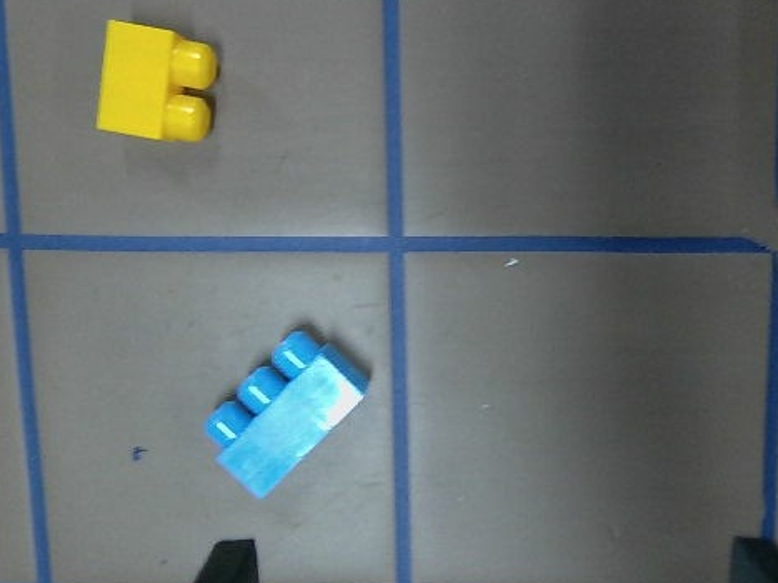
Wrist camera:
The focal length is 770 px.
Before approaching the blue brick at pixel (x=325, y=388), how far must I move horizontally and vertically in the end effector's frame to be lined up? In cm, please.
To line the gripper up with the blue brick at pixel (x=325, y=388) in its own frame, it should move 8.3 cm to the left and 4.6 cm down.
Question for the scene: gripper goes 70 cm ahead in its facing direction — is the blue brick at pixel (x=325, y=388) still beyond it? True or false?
False.
